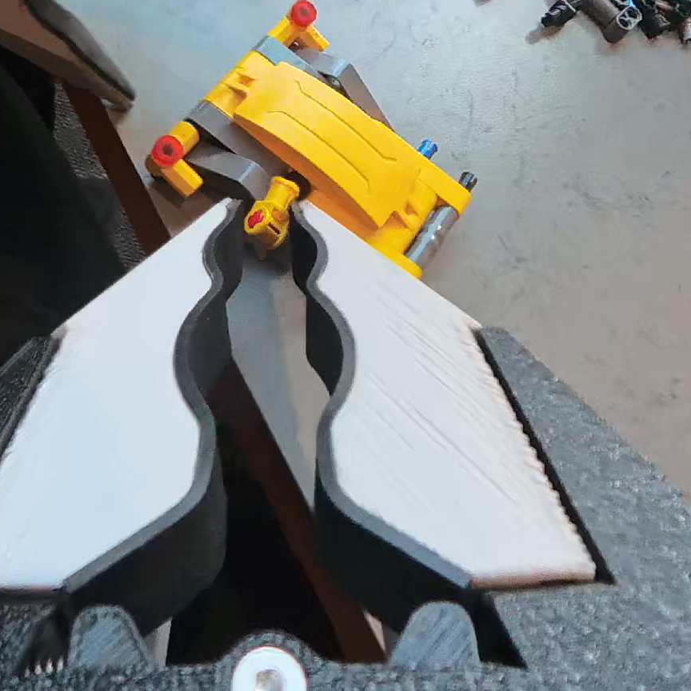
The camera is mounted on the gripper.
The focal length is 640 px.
Q1. Is the spot at column 570, row 324 less than 10 centimetres out from the lens?
A1. no

Q2. The spot at column 139, row 422 and the spot at column 112, row 27: which is further from the camera?
A2. the spot at column 112, row 27

Q3. Tell me how far into the scene the spot at column 341, row 505 sits, measured from the camera. (in cm)
A3. 7.4 centimetres

Q4. Which would the camera see as farther away: the spot at column 409, row 417 or the spot at column 673, row 412?
A4. the spot at column 673, row 412

Q5. Estimate how far the spot at column 570, row 324 lies from the spot at column 409, row 417 in the physical scene. (in cm)
A5. 14.2 centimetres

Q6. Please tell me the depth of the spot at column 100, row 385 as seen from the camera. (in cm)
A6. 8.4 centimetres

Q7. Can you estimate how far the spot at column 100, row 385 is from the spot at column 341, row 505? (in cm)
A7. 3.6 centimetres

